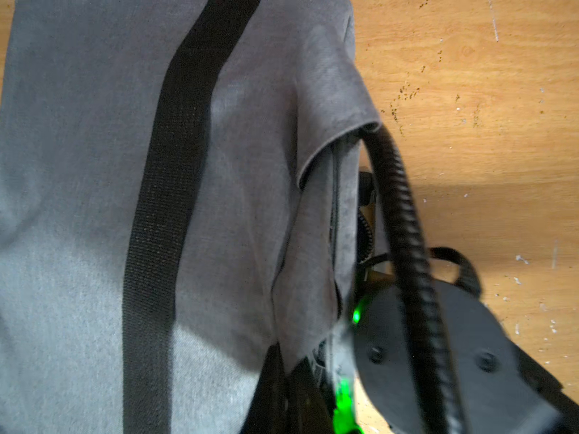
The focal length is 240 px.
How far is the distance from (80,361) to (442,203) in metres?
0.339

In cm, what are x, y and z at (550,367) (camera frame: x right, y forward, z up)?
(31.3, 30.7, -17.0)

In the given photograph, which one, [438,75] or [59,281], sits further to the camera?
[438,75]

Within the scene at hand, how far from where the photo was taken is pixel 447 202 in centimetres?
28.7

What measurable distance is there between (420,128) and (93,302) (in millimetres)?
321

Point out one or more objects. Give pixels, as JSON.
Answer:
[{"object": "black band", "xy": [167, 187]}]

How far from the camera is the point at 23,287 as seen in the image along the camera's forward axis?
128mm

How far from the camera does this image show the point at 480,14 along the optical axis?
275 millimetres

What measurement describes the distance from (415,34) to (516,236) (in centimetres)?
24.3

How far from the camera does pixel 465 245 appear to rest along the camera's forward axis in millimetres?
291

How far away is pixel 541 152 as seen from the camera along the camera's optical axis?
29.0cm

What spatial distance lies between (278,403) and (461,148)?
316mm

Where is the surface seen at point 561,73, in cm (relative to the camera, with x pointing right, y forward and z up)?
(30.1, 28.5, 15.0)

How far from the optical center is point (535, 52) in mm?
282

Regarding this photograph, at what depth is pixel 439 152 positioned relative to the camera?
0.925ft

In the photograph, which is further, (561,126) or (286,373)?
(561,126)

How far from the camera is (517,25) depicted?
27.9cm
